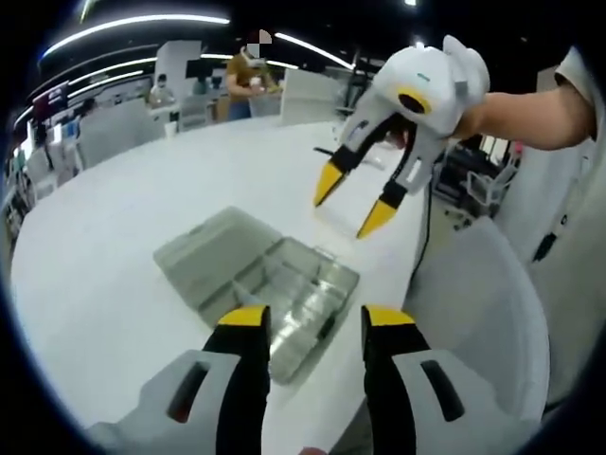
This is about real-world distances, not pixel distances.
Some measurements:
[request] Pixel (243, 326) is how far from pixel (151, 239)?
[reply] Roughly 32.6 centimetres.
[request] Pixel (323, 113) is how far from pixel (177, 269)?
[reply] Roughly 158.1 centimetres.
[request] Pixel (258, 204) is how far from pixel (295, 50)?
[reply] Roughly 469.2 centimetres.
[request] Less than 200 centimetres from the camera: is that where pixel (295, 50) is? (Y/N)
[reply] N.
